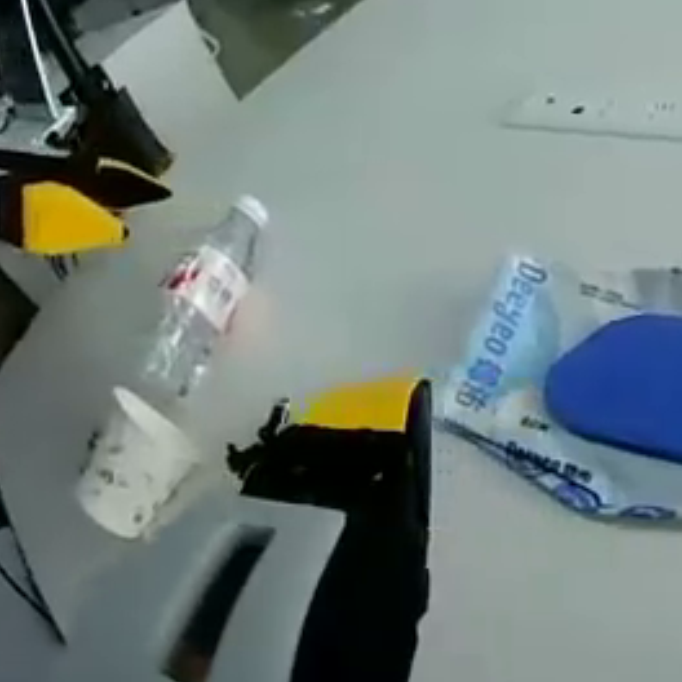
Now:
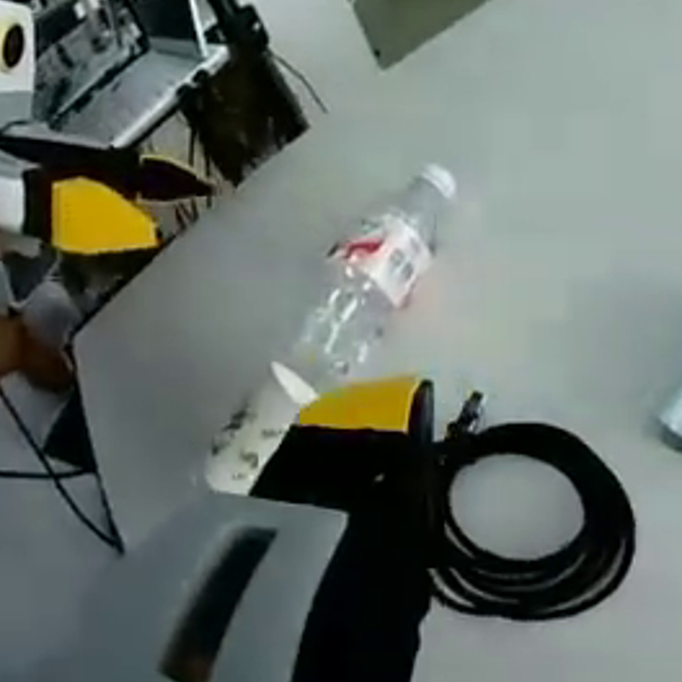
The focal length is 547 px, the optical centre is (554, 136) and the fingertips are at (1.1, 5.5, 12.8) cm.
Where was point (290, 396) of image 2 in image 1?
[132, 417]
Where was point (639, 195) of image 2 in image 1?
[428, 201]
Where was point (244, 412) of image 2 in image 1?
[98, 431]
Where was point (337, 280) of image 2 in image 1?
[167, 310]
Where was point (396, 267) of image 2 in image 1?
[215, 293]
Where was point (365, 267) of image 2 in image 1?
[189, 295]
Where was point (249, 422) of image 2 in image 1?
[101, 440]
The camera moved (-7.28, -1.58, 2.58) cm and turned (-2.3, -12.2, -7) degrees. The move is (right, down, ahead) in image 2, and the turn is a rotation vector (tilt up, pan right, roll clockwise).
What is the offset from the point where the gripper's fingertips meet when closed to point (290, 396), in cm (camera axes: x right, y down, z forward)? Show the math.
Same point in image 1: (132, 417)
Lens distortion: too large to triangulate
Depth by eye ≈ 23.8 cm
Right of the camera ≈ -13.8 cm
Down from the camera ≈ 13.6 cm
Offset = (right, down, depth) - fingertips = (-13.8, 13.6, 23.8) - (1.1, 5.5, 12.8) = (-14.9, 8.1, 11.0) cm
Between the fingers? no
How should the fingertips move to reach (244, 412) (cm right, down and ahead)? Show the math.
Same point in image 1: (98, 431)
Lens distortion: too large to triangulate
Depth by eye ≈ 23.8 cm
Right of the camera ≈ -17.2 cm
Down from the camera ≈ 15.3 cm
Offset = (right, down, depth) - fingertips = (-17.2, 15.3, 23.8) - (1.1, 5.5, 12.8) = (-18.3, 9.8, 11.0) cm
Between the fingers? no
